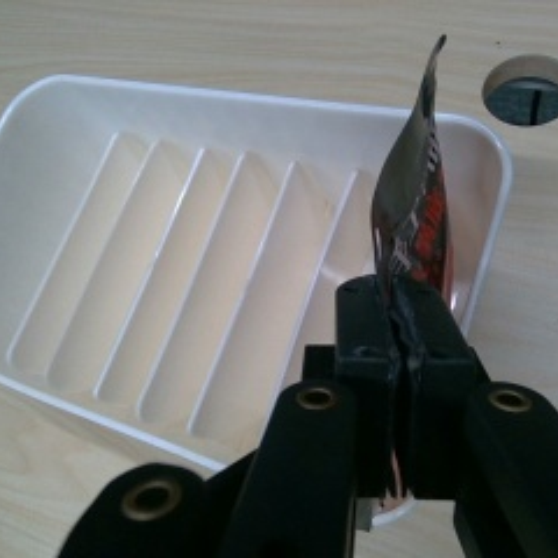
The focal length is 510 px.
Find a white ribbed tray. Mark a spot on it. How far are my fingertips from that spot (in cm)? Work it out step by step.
Where the fingertips would meet: pixel (371, 308), depth ≈ 11.2 cm
White ribbed tray: pixel (149, 242), depth ≈ 23.8 cm
Ahead = object depth - fingertip depth = 23.8 - 11.2 = 12.6 cm
Right of the fingertips ≈ -9.4 cm
Down from the fingertips ≈ -2.3 cm
Straight-line distance = sqrt(ahead^2 + right^2 + down^2) = sqrt(12.6^2 + (-9.4)^2 + (-2.3)^2) = 15.9 cm
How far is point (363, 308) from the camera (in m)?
0.094
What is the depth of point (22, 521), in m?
0.265
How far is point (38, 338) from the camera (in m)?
0.229
